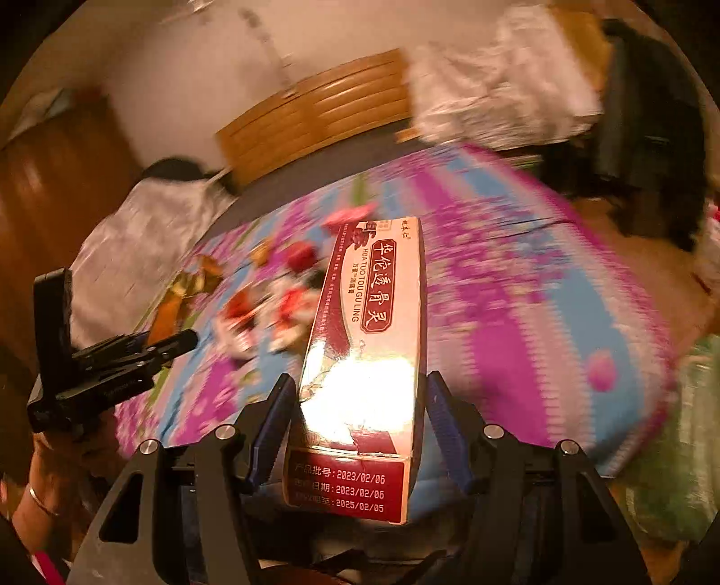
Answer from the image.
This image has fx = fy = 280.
the spot at (357, 515) distance from lens (meters): 0.079
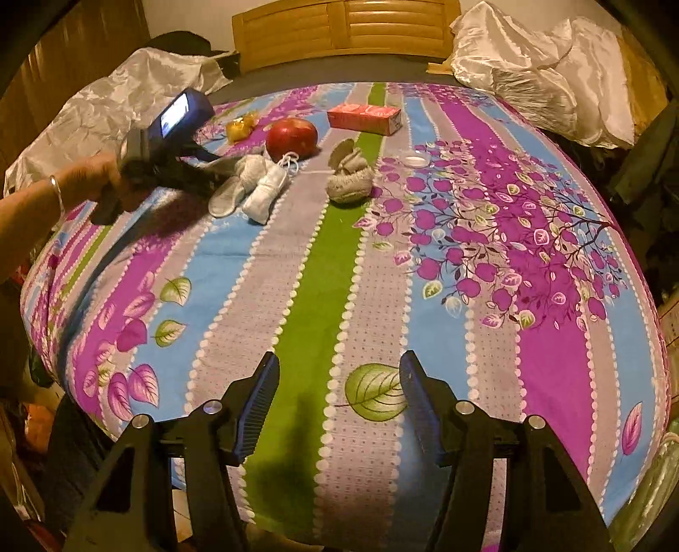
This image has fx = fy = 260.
the spot at (261, 460) distance from lens (meters): 0.134
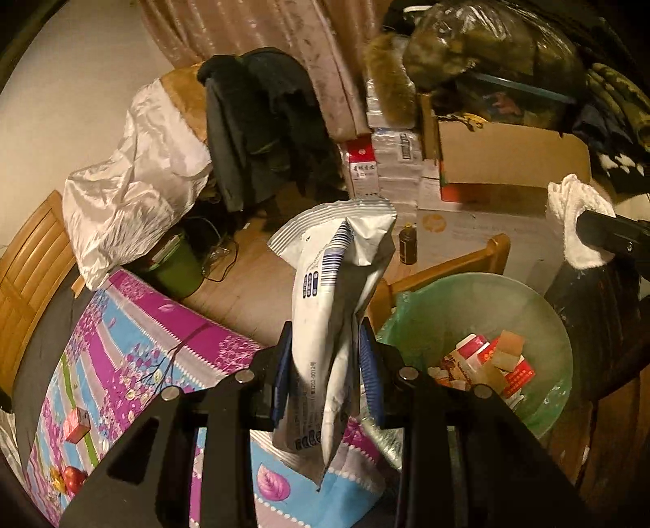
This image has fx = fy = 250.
the spot at (421, 277) distance from lens (meters): 0.328
